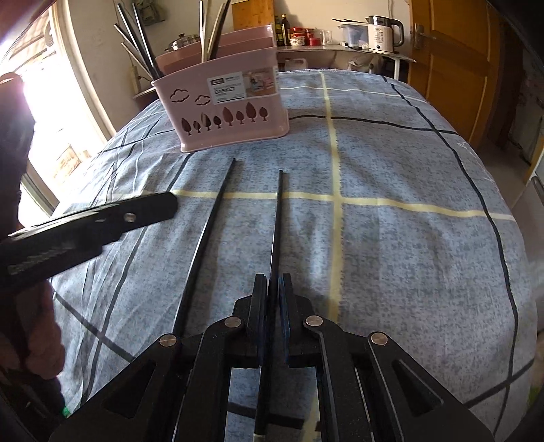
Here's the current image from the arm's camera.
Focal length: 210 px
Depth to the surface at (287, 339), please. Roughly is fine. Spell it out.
seven centimetres
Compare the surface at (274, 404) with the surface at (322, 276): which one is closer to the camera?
the surface at (274, 404)
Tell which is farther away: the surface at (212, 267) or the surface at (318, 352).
the surface at (212, 267)
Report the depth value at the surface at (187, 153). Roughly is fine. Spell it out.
twenty-four centimetres
